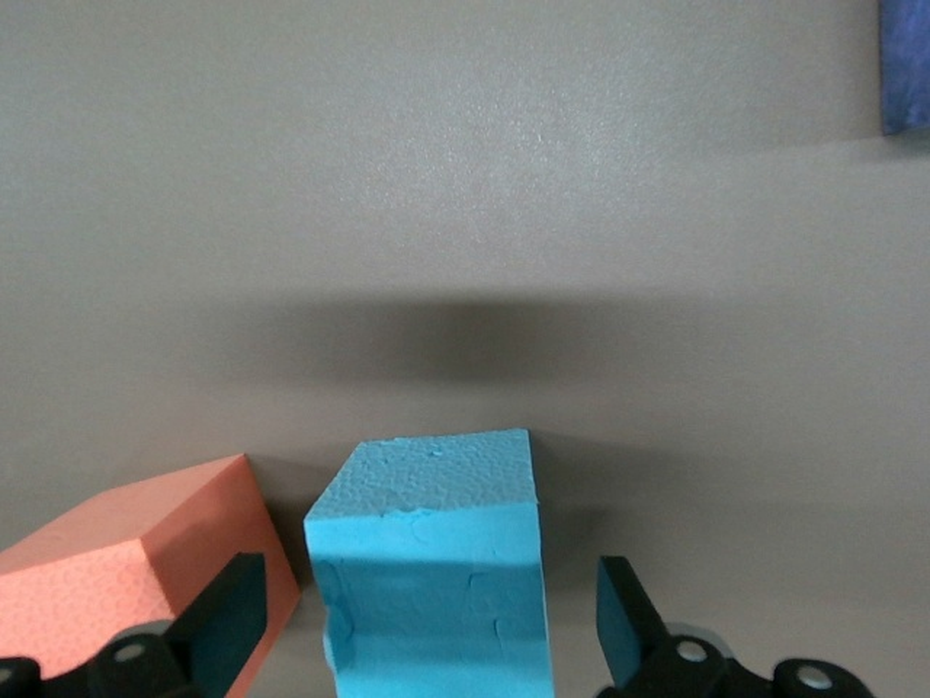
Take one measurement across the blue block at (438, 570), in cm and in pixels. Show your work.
Physical size ≈ 5.6 cm
Edges: (317, 581), (540, 562)
Size in the image = √((540 − 317)² + (581 − 562)²) = 224 px
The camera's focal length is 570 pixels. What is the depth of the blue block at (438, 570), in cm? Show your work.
Depth = focal length × physical size ÷ size in the image = 570 × 5.6 ÷ 224 = 14.2 cm
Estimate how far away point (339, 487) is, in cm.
15.8
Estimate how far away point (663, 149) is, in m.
0.17
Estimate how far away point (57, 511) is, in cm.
20.8
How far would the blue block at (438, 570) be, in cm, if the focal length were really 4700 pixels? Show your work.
Depth = focal length × physical size ÷ size in the image = 4700 × 5.6 ÷ 224 = 117.5 cm
